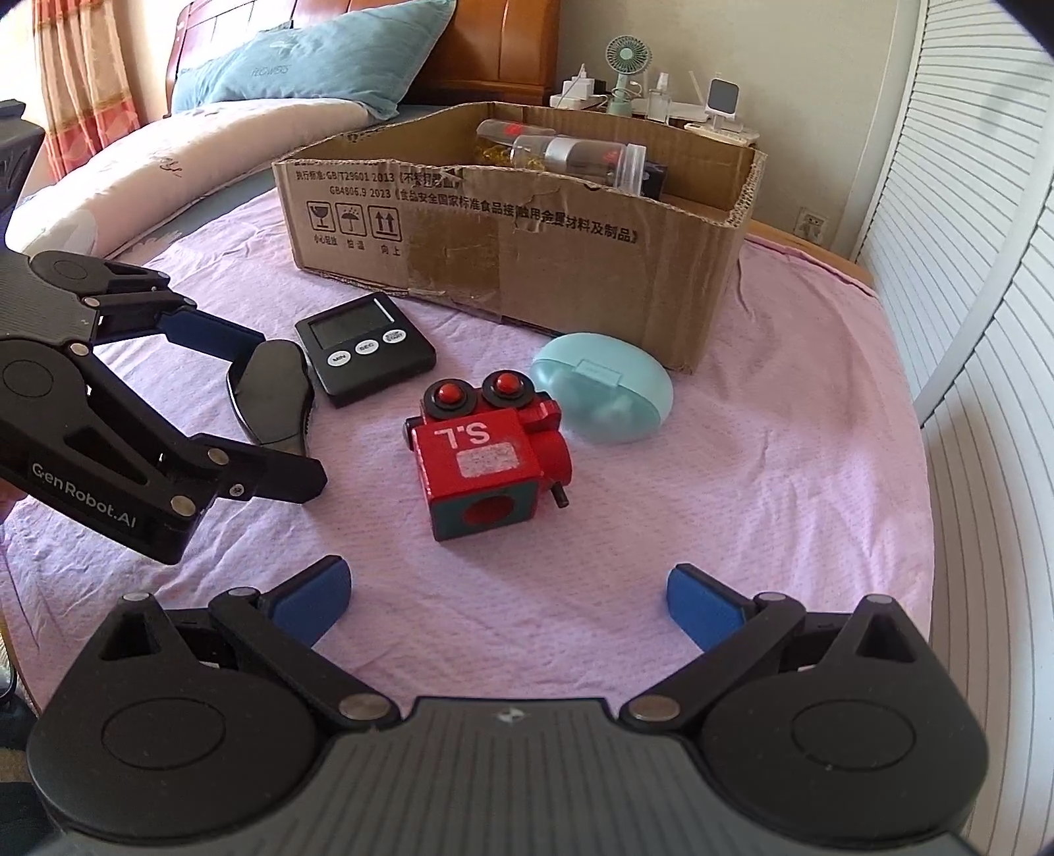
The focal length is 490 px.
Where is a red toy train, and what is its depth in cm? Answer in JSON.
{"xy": [491, 455], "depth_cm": 15.1}
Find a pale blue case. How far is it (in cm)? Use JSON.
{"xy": [603, 396], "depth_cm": 18.4}
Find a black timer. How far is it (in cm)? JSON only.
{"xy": [366, 349], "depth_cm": 21.3}
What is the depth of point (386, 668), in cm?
13.2
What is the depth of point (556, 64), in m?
0.972
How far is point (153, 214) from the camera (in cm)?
53.4
